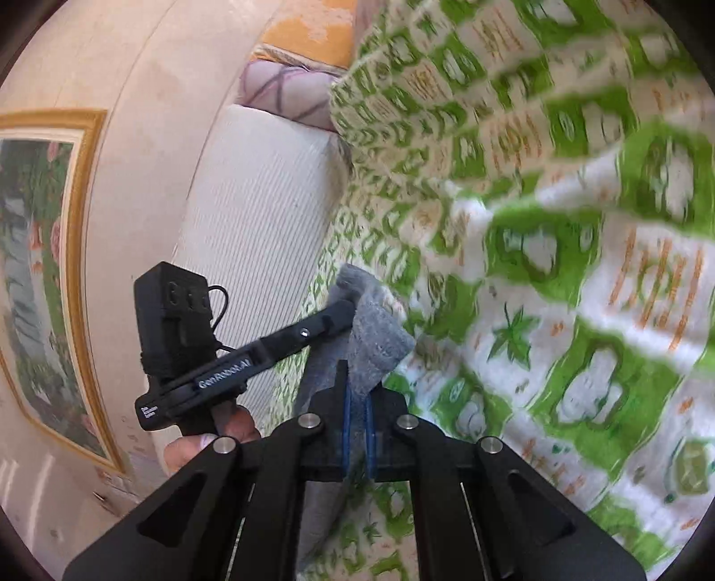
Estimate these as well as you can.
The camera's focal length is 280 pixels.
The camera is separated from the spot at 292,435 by 72 mm.
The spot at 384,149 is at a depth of 306 mm.
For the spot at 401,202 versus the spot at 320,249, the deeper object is the spot at 320,249.
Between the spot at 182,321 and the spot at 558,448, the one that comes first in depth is the spot at 558,448.
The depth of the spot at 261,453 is 66 mm.
